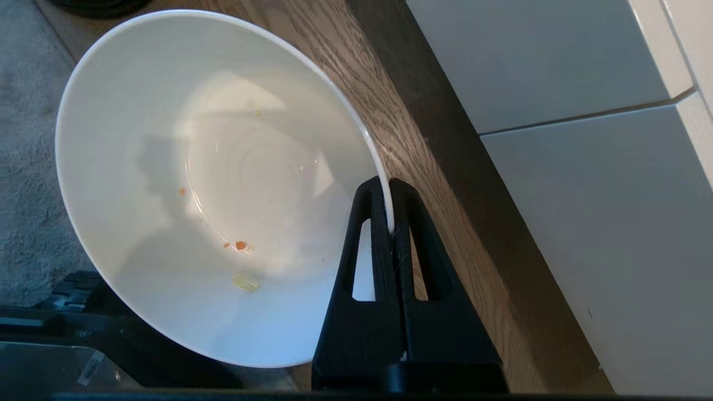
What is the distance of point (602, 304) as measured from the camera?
0.495 meters

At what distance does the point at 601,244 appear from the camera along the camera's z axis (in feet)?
1.381

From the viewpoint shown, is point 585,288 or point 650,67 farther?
point 585,288

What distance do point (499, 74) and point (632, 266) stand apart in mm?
260

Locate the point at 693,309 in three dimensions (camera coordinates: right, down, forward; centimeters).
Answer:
(32.8, 10.6, 34.7)

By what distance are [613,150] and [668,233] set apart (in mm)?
90

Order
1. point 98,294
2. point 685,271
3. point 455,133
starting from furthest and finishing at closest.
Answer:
1. point 455,133
2. point 98,294
3. point 685,271

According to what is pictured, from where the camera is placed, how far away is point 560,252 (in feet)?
1.739

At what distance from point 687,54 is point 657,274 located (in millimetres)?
222

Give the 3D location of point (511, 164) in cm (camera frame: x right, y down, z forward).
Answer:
(21.9, -5.3, 51.0)

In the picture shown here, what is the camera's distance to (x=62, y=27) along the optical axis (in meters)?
0.574

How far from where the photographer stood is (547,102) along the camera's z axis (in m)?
0.367

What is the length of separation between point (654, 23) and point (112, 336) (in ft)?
1.908

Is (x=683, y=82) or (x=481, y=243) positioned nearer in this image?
(x=683, y=82)

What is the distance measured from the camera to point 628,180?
1.075ft

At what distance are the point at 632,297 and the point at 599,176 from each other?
17.6 cm

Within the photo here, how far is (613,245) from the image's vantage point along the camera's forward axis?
1.321 ft

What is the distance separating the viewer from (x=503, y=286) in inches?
27.95

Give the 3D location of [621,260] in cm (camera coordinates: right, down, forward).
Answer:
(30.0, 6.8, 40.4)

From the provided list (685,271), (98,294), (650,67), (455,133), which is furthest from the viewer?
(455,133)

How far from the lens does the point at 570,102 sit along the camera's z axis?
0.338 metres

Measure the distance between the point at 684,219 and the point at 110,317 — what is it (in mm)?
597
